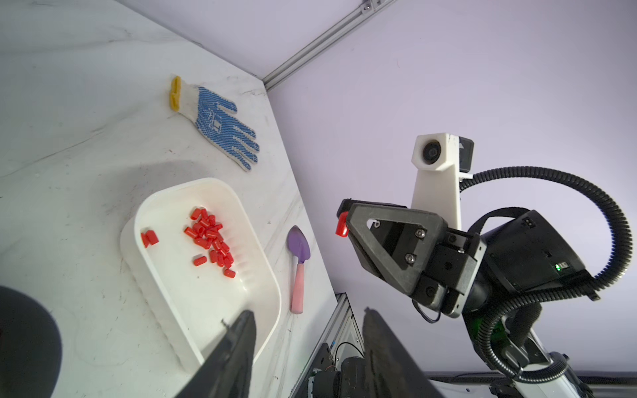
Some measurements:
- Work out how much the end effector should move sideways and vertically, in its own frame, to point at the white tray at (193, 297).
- Go 6.8 in to the left and 7.1 in down.
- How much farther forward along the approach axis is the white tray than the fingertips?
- Something like 6.5 in.
